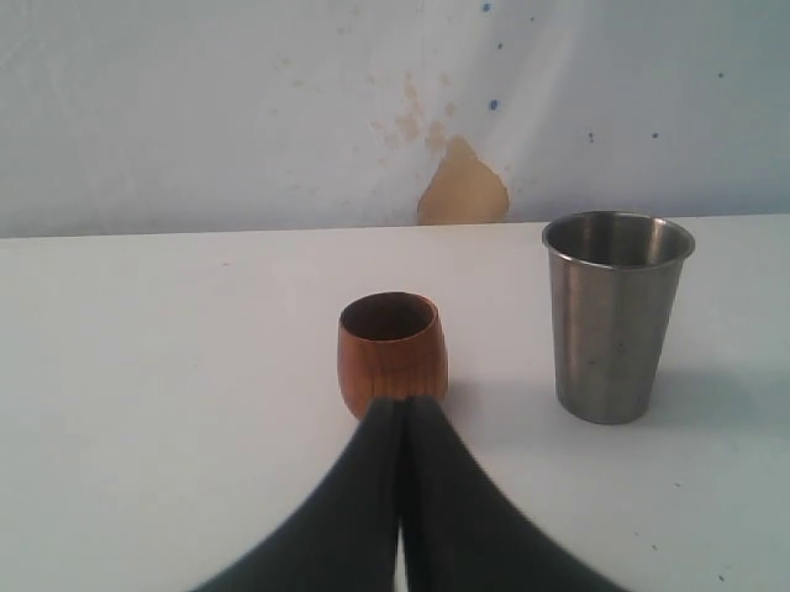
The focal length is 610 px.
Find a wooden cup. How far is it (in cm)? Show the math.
Location: (389, 352)
Endpoints: (337, 362), (443, 340)
Size in pixels = sqrt((443 - 337)**2 + (362 - 340)**2) = 108 px
Actual size ~ 7.3 cm
Distance = focal length * actual size / size in pixels = 610 * 7.3 / 108 = 41.2 cm
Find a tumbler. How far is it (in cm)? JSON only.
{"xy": [614, 315], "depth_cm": 35.7}
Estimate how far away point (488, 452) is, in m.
0.388
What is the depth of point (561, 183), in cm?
75.8
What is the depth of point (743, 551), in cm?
30.8
